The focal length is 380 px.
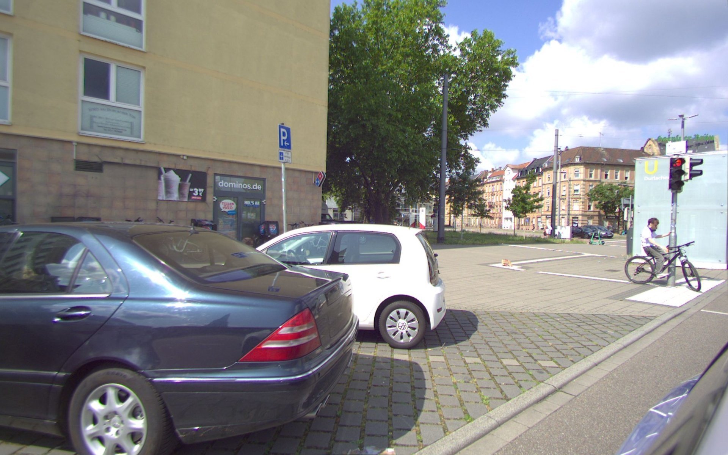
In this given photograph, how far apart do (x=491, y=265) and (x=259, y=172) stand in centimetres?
901

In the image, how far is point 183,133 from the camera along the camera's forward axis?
12314 millimetres

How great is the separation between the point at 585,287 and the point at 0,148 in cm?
1511

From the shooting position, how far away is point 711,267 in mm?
13566

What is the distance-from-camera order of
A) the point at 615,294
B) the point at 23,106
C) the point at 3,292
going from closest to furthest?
the point at 3,292
the point at 615,294
the point at 23,106

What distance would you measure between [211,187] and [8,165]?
516 cm

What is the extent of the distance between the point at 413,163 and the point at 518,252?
11.0 metres

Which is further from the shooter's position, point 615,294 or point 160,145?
point 160,145

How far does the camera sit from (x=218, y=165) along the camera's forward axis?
43.2 feet

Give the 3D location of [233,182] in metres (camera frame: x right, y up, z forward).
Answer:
(-4.53, 1.42, 13.60)

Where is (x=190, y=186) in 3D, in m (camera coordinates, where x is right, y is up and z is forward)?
(-5.62, 1.19, 12.56)

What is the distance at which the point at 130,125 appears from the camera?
11.5 m

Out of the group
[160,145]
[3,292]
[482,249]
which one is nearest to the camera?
[3,292]

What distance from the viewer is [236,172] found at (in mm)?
13600

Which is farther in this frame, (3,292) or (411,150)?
(411,150)

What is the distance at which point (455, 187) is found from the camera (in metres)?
25.9

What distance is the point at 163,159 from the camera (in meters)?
12.0

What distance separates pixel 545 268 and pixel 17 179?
52.4 ft

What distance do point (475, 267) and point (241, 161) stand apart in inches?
354

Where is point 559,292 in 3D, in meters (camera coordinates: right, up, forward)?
(4.45, -1.48, 8.37)

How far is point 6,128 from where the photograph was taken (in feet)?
31.5

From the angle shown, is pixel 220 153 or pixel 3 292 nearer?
pixel 3 292

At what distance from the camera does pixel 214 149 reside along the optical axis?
1298cm
